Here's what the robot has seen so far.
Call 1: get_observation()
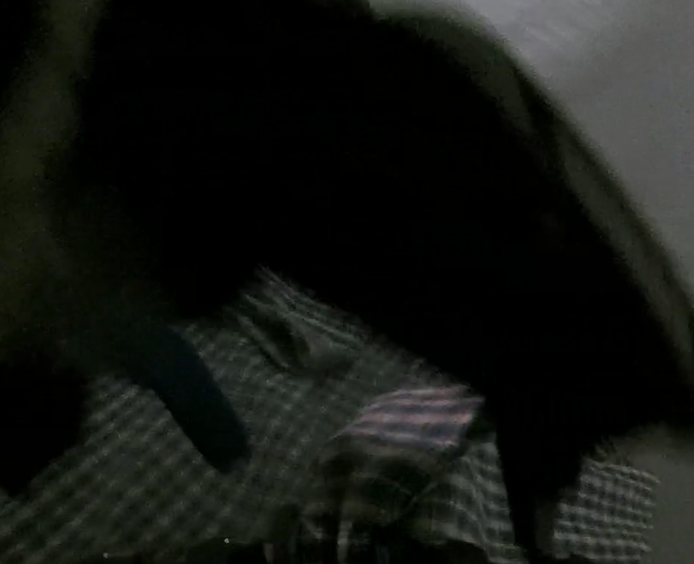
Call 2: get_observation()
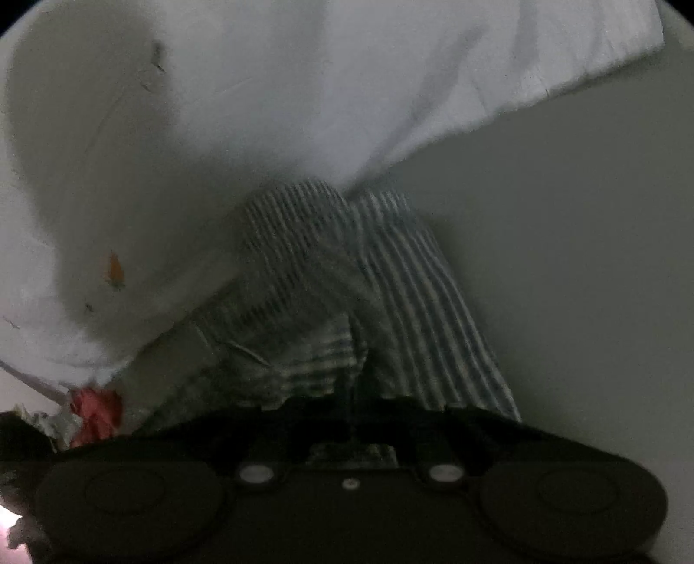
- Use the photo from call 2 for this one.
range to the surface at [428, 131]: 35.3cm
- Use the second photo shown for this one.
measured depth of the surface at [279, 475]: 5.4cm
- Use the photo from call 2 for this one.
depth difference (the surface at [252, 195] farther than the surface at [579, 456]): 29.9cm
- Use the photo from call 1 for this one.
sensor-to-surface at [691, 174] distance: 43.4cm
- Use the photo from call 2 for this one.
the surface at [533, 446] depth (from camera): 6.2cm
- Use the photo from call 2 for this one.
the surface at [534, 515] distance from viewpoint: 3.9cm
